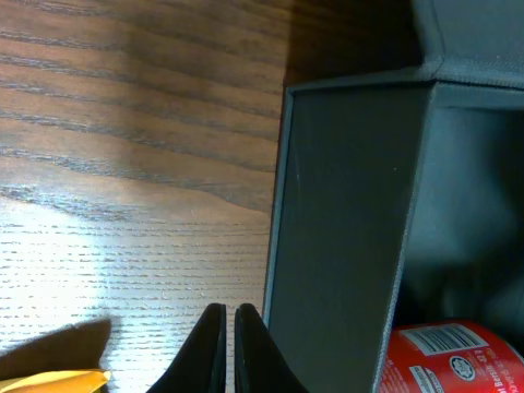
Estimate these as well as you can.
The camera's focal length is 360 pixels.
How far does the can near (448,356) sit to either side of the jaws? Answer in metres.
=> 0.096 metres right.
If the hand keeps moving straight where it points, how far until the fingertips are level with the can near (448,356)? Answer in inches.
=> Roughly 1.4 inches.
